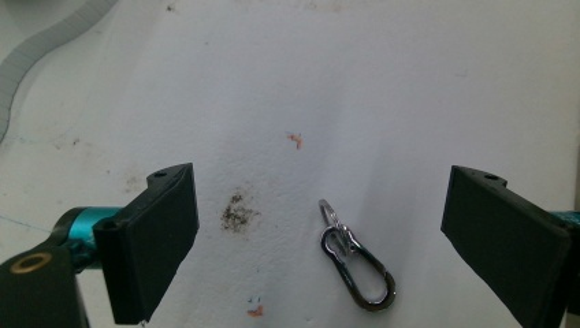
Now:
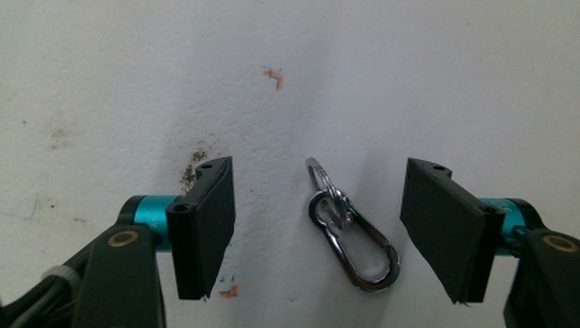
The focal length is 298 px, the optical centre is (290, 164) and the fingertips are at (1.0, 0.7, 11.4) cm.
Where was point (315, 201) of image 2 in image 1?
[326, 234]
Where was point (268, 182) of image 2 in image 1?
[290, 219]
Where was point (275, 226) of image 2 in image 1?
[294, 255]
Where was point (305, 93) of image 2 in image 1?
[319, 151]
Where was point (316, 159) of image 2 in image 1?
[326, 199]
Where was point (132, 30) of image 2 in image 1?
[192, 106]
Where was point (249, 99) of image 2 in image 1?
[276, 156]
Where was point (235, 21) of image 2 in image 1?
[267, 100]
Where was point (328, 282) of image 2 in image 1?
[338, 304]
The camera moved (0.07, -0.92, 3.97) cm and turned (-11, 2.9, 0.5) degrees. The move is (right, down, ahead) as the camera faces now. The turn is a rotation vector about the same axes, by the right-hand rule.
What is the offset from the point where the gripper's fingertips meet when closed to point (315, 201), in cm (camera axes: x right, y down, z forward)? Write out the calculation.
Match in image 1: (326, 234)
Lens distortion: small
With the camera's turn undone = (326, 234) rotated by (11, -2.9, -0.5) degrees = (310, 175)
Disparity in y = 175 - 201 = -26 px
Pixels from centre = 175 - 164 = 11 px
Depth = (focal length * move down - pixels from centre * move ahead) / disparity = (298 * (-0.92) - 11 * 3.97) / (-26) = (-274.16 - 43.67) / (-26) = -317.83 / (-26) = 12.2 cm
Right of the camera = (x - centre x) * depth / focal length = (315 - 290) * 12.2 / 298 = 1.0 cm
Down from the camera = (y - centre y) * depth / focal length = (201 - 164) * 12.2 / 298 = 1.5 cm
Offset = (right, down, depth) - fingertips = (1.0, 1.5, 12.2) - (1.0, 0.7, 11.4) = (0.0, 0.8, 0.8) cm
Is that point where the fingertips would close? maybe
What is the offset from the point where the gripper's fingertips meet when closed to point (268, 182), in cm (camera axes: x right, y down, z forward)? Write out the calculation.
Match in image 1: (290, 219)
Lens distortion: small
With the camera's turn undone = (290, 219) rotated by (11, -2.9, -0.5) degrees = (275, 161)
Disparity in y = 161 - 182 = -21 px
Pixels from centre = 161 - 164 = -3 px
Depth = (focal length * move down - pixels from centre * move ahead) / disparity = (298 * (-0.92) - (-3) * 3.97) / (-21) = (-274.16 - (-11.91)) / (-21) = -262.25 / (-21) = 12.5 cm
Right of the camera = (x - centre x) * depth / focal length = (268 - 290) * 12.5 / 298 = -0.9 cm
Down from the camera = (y - centre y) * depth / focal length = (182 - 164) * 12.5 / 298 = 0.8 cm
Offset = (right, down, depth) - fingertips = (-0.9, 0.8, 12.5) - (1.0, 0.7, 11.4) = (-1.9, 0.1, 1.1) cm
Is that point where the fingertips would close? maybe
